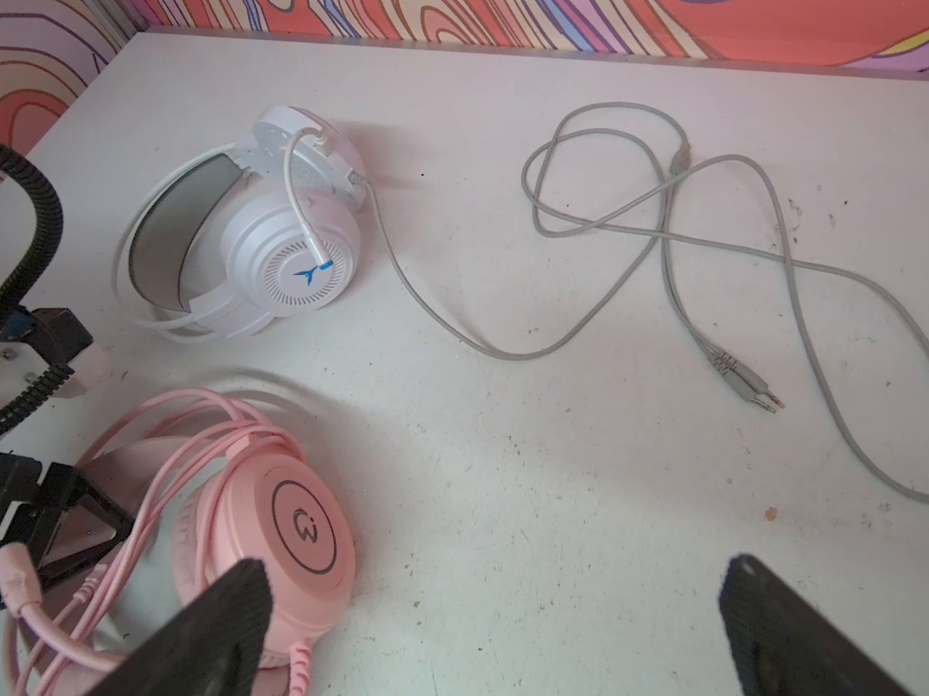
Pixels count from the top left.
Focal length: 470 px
[request] Starting at the middle of the photo, does the path to the pink headphones @ (285, 527) head away from or towards the left border?
[reply] towards
[request] If this photo were rotated 90 degrees clockwise, would the white headphones @ (256, 242) end up nearer the top or bottom?
[reply] top
[request] If you crop this photo a little at a time from the bottom edge, which of the pink headphones @ (285, 527) or the white headphones @ (256, 242) gets cut off first?
[reply] the pink headphones
[request] If the image were rotated by two quarter turns, would the white headphones @ (256, 242) sit on the left or right?
[reply] right
